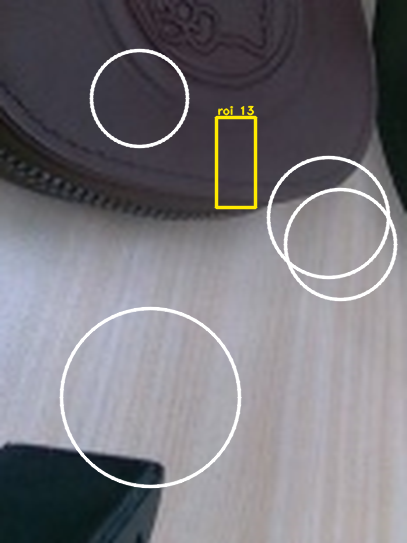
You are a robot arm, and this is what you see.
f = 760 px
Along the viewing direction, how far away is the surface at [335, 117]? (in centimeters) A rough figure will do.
18
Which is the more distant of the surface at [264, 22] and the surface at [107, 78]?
surface at [264, 22]
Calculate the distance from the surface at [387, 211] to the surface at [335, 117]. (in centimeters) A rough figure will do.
5
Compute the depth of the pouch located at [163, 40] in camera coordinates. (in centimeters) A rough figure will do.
15
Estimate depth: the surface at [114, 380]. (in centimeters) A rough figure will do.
16
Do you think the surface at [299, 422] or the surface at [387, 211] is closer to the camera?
surface at [299, 422]
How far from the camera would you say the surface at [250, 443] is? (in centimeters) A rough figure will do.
18
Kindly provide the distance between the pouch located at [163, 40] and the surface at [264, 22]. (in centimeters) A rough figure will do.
3
